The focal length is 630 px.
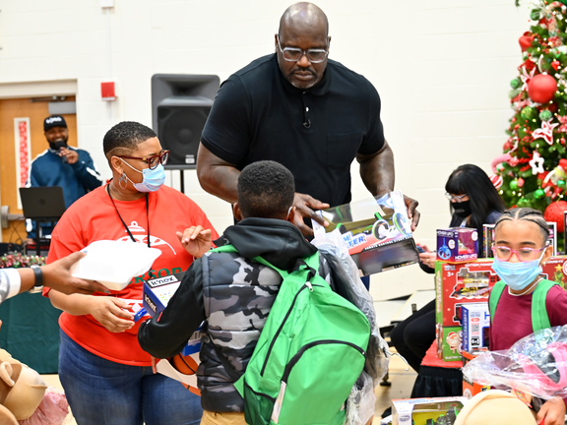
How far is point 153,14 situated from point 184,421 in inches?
199

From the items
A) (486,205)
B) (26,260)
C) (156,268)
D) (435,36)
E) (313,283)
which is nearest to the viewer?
(313,283)

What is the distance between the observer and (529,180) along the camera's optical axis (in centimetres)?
491

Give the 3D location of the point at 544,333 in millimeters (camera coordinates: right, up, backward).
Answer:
(767, -354, -1802)

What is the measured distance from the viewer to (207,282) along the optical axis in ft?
5.25

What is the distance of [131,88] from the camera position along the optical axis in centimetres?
637

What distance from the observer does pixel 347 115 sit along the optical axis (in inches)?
90.7

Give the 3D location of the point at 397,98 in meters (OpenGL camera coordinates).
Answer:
(1.06, 1.06, -5.81)

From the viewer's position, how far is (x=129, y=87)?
637 cm

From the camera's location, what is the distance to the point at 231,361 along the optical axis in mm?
1622

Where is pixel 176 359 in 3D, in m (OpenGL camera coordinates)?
(-0.30, -0.42, -1.80)

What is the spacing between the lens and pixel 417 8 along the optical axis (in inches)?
224

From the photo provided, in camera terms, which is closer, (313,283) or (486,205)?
(313,283)

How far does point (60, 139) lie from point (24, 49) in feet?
4.58

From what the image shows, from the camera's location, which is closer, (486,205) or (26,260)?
(486,205)

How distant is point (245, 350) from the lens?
1611mm

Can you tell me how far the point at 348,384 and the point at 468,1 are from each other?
4890 millimetres

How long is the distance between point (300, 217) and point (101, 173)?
16.1ft

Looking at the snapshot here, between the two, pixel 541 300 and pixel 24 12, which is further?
pixel 24 12

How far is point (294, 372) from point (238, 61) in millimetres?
5039

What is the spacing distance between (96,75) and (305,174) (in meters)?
4.75

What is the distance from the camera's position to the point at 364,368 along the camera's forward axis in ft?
5.78

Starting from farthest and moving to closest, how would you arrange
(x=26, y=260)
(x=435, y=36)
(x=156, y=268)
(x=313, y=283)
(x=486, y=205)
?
(x=435, y=36)
(x=26, y=260)
(x=486, y=205)
(x=156, y=268)
(x=313, y=283)
